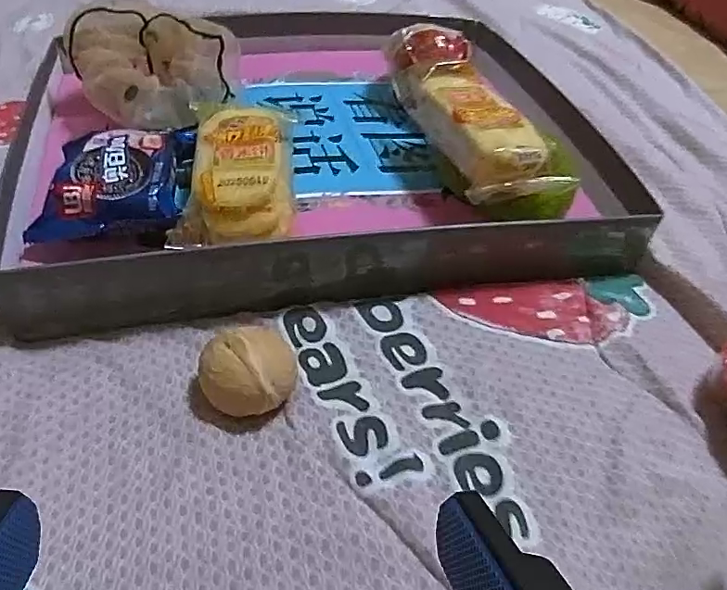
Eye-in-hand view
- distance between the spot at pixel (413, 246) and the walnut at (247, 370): 0.084 metres
